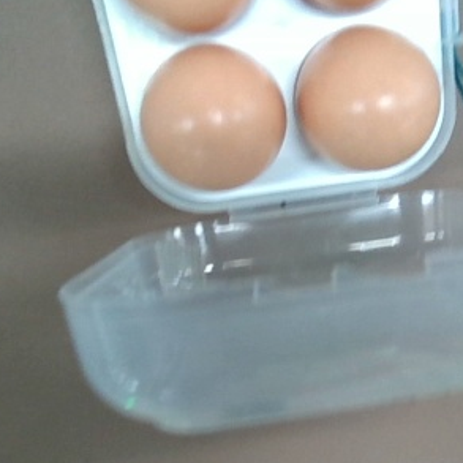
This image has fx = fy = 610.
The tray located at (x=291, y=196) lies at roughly 0.191 metres from the camera.
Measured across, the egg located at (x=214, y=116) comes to 0.041 metres.
